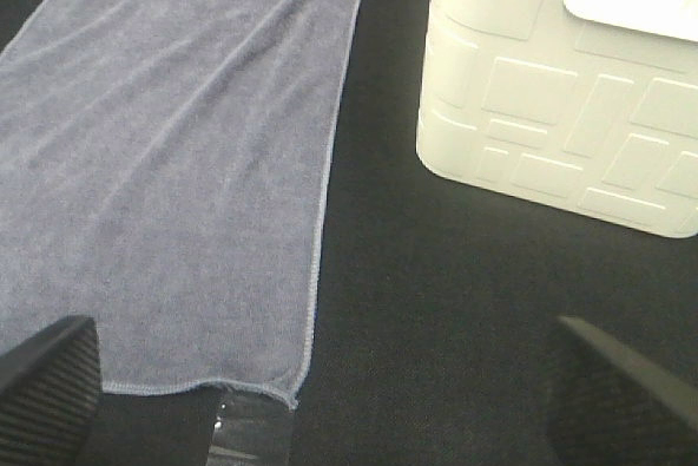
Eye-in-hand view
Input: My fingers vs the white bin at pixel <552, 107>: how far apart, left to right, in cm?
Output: right: 14.4 centimeters
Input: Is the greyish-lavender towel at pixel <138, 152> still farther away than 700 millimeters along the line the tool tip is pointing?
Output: no
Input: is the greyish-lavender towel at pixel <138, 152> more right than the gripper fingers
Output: no
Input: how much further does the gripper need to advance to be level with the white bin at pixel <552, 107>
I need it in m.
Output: 0.250 meters
